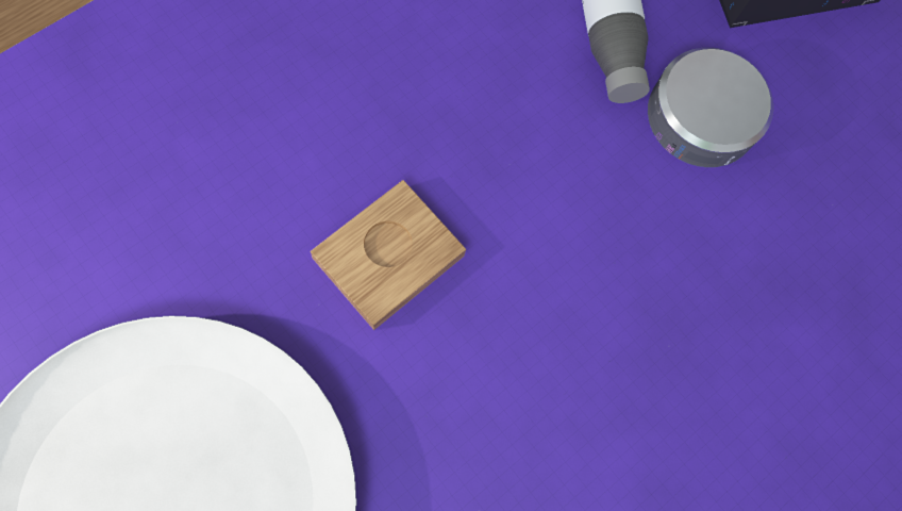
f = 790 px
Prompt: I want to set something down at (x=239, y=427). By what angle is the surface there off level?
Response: 0°

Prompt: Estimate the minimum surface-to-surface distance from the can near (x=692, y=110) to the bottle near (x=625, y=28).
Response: 0.5 centimeters

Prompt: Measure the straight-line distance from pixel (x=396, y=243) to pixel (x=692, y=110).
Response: 23.2 centimeters

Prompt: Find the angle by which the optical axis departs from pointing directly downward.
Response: 18°

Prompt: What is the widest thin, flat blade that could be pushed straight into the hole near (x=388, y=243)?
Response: 3.3 centimeters

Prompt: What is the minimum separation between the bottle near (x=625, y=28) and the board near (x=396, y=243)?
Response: 15.8 centimeters

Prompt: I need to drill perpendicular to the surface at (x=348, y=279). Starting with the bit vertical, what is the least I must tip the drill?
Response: 0°

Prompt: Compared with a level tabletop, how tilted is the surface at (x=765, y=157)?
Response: 0°

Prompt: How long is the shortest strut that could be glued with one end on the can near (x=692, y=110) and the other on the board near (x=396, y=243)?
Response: 17.1 centimeters

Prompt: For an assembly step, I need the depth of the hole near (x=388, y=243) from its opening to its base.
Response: 0.5 centimeters

